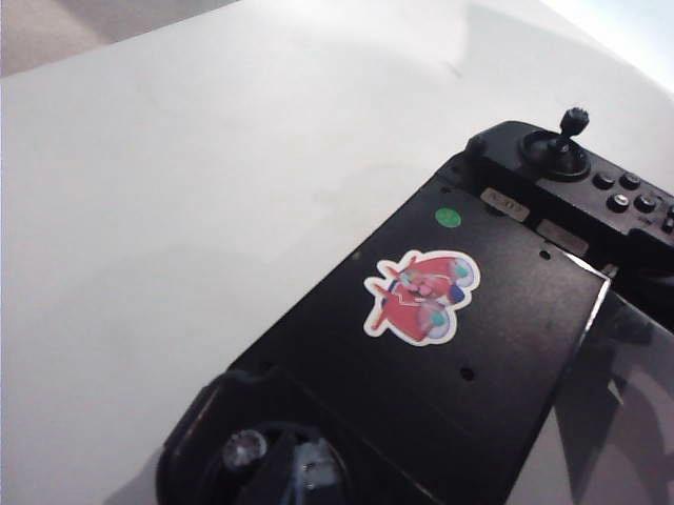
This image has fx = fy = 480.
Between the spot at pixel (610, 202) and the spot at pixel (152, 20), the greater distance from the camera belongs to the spot at pixel (152, 20).
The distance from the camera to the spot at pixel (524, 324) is 16.7 centimetres.
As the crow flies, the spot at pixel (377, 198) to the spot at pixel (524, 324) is 9.0 centimetres.
